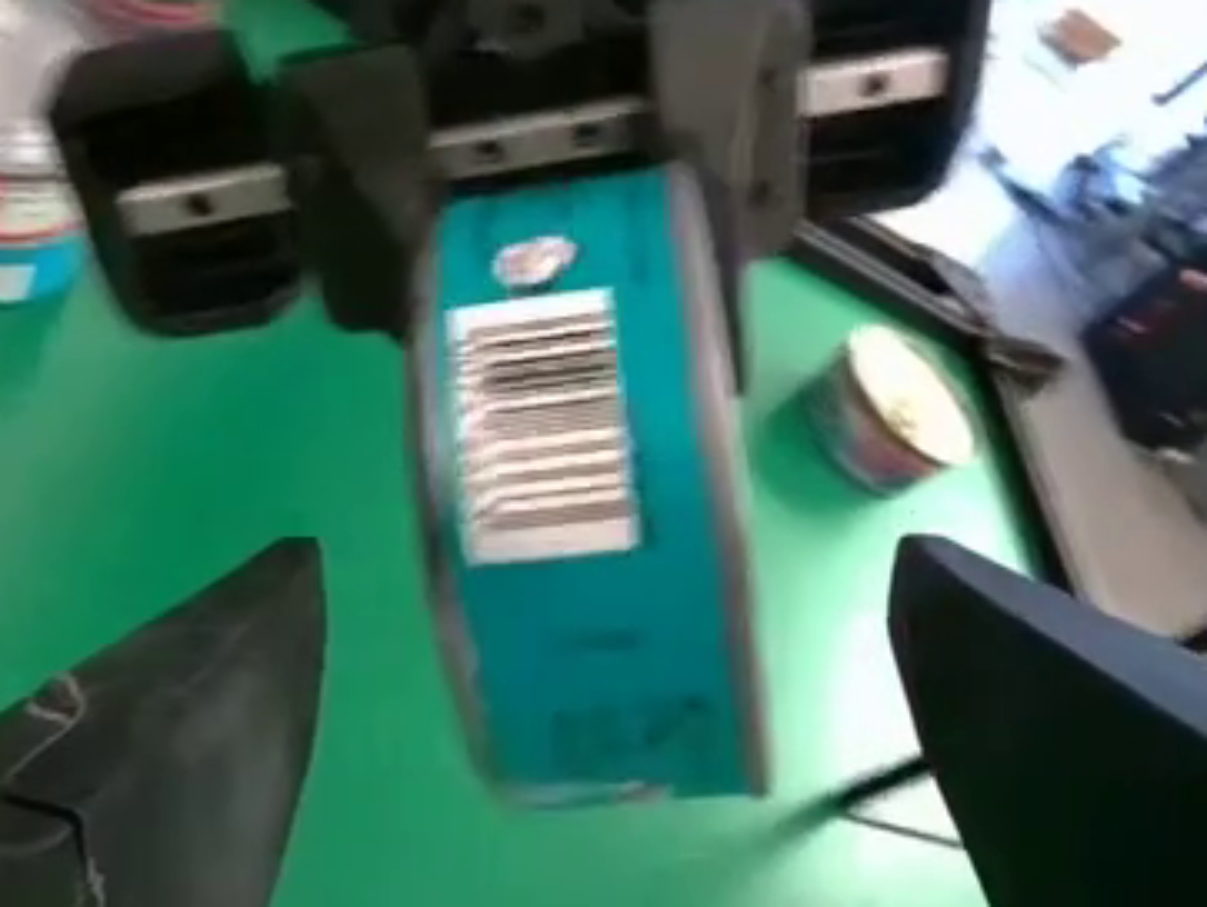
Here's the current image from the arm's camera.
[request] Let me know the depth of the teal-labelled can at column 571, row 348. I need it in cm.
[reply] 11 centimetres
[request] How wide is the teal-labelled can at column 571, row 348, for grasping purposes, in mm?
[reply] 33 millimetres
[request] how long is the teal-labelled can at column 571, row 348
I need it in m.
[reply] 0.07 metres
